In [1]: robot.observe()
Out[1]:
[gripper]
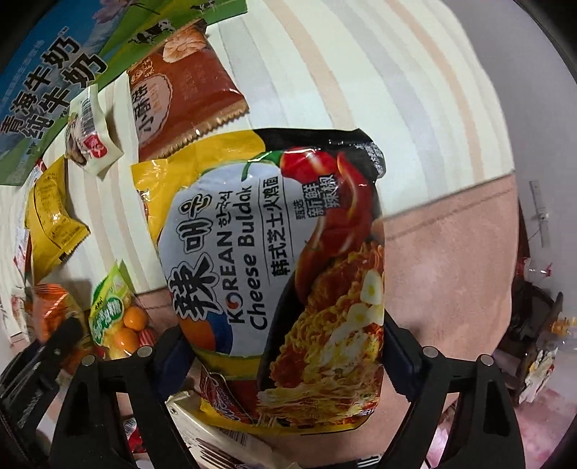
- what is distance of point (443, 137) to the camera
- 9 centimeters
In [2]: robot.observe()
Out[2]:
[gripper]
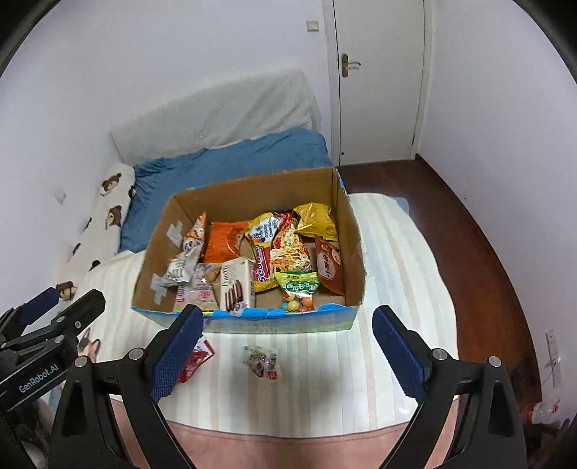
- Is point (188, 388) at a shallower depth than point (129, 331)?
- yes
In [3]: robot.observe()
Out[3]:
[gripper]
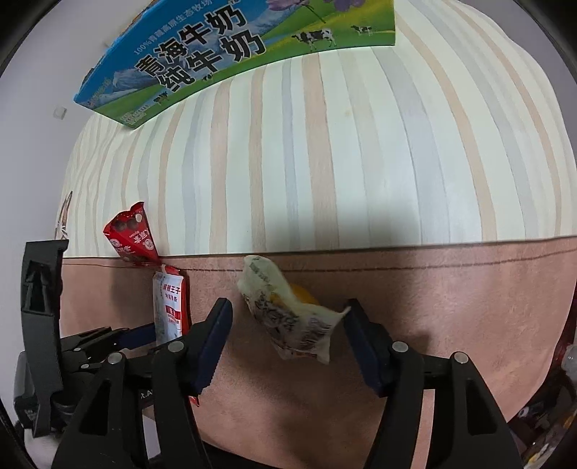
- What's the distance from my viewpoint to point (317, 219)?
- 13 centimeters
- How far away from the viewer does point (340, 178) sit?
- 13 centimeters
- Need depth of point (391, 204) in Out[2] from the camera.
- 50 centimeters
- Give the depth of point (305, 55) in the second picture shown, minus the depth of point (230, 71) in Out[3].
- 103 centimeters
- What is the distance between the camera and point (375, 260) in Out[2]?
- 40 centimeters
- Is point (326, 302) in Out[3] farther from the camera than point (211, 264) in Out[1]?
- yes
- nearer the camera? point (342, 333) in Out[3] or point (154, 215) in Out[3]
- point (342, 333) in Out[3]
